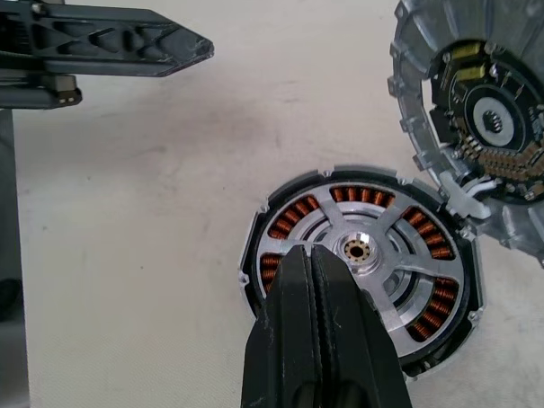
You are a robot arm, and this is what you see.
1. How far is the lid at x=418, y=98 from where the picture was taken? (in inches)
5.0 inches or so.
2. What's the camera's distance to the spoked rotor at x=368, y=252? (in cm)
The spoked rotor at x=368, y=252 sits about 13.8 centimetres away.
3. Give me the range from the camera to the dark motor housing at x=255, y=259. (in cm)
Around 14.1 centimetres.
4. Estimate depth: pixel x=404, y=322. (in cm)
About 12.4 centimetres.
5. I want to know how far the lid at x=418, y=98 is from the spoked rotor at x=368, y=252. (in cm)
Roughly 6.0 centimetres.
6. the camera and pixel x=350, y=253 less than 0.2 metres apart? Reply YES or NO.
YES.
